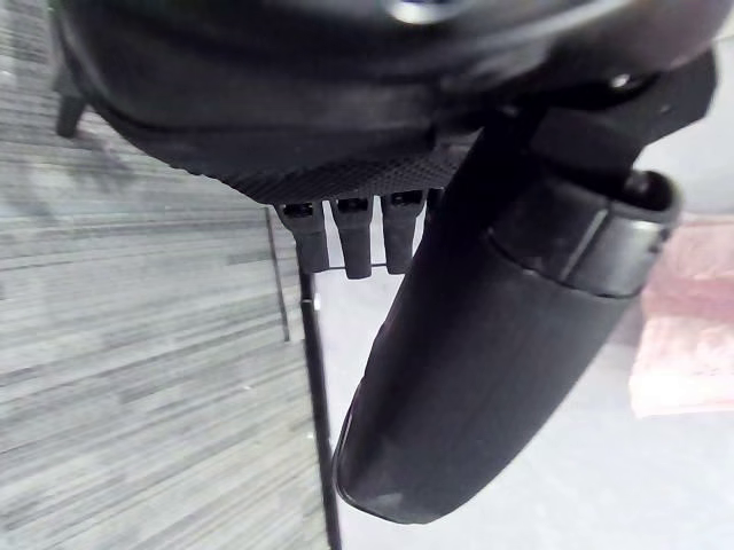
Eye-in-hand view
From the viewpoint of this shot, is the spot at pixel (23,177) under 1 m away?
A) No
B) Yes
B
From the viewpoint of this shot, is the spot at pixel (690,264) under 0.84 m away?
A) Yes
B) No
A
From the viewpoint of this shot, is the spot at pixel (604,374) under 0.75 m away?
A) No
B) Yes
B
From the viewpoint of this shot, is the spot at pixel (216,259) under 1 m away?
A) Yes
B) No
A
From the viewpoint of this shot, is the spot at pixel (43,312) under 1 m away?
A) Yes
B) No
A
From the viewpoint of this shot, is the spot at pixel (689,497) under 1.1 m away?
A) No
B) Yes
B
How far away does the spot at pixel (377,489) sit from the point where this was shot?
A) 0.039 m
B) 0.066 m
B
If I drew a straight line from the spot at pixel (689,497) to the spot at pixel (690,264), how long would it be?
A) 0.339 m
B) 0.909 m
C) 0.555 m
A
